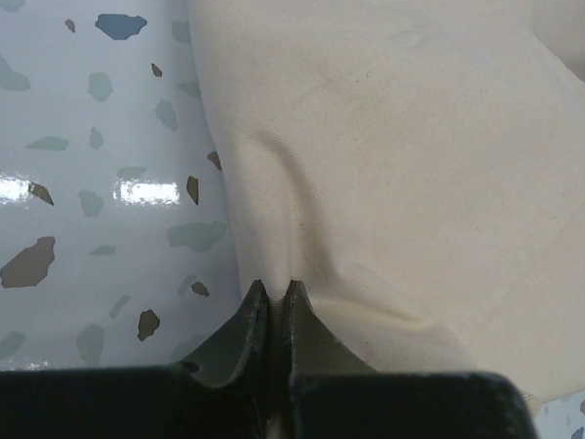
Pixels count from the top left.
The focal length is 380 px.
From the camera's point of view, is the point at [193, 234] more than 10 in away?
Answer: No.
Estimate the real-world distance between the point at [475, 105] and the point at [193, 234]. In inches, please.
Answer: 6.7 in.
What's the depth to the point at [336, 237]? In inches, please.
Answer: 6.8 in.
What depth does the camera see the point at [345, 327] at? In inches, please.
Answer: 6.6 in.
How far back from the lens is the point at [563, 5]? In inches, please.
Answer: 11.9 in.
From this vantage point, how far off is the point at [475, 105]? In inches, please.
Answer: 8.4 in.
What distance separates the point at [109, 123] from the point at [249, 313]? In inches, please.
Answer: 4.1 in.
